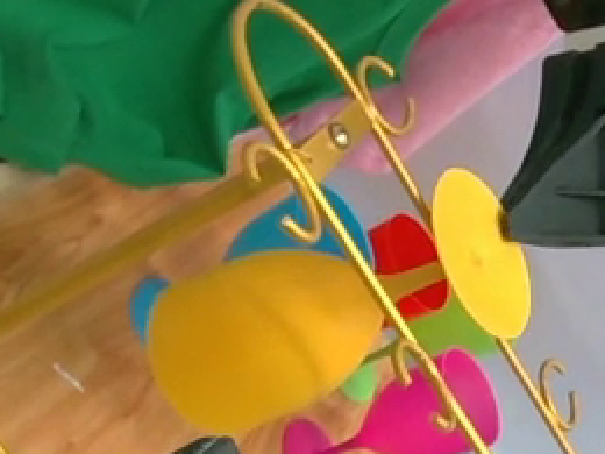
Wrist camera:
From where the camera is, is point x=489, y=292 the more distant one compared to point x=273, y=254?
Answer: nope
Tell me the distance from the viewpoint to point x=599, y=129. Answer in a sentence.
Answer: The distance from the camera to point x=599, y=129 is 16.6 inches.
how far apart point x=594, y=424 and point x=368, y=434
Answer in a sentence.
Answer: Point x=594, y=424 and point x=368, y=434 sit about 15.1 inches from each other.
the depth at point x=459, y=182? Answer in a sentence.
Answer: Seen from the camera, point x=459, y=182 lies at a depth of 15.1 inches.
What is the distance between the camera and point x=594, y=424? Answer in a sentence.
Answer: Point x=594, y=424 appears at a camera distance of 38.9 inches.
